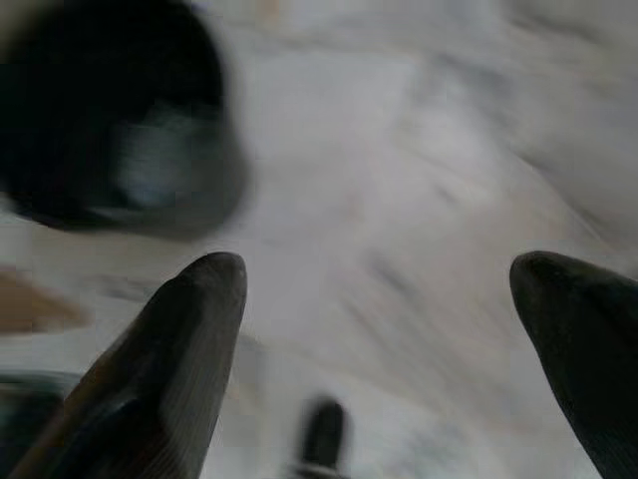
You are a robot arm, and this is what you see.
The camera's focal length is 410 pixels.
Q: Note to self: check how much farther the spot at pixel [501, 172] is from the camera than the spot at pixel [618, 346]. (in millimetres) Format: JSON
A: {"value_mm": 816}
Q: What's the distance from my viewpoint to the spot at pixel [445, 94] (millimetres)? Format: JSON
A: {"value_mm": 886}
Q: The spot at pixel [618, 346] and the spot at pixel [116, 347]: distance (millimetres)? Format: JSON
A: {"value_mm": 79}
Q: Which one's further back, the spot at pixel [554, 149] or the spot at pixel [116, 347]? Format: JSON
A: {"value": "spot at pixel [554, 149]"}
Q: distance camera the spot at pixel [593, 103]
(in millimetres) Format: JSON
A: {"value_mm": 873}
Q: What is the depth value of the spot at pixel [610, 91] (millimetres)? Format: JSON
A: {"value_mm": 869}
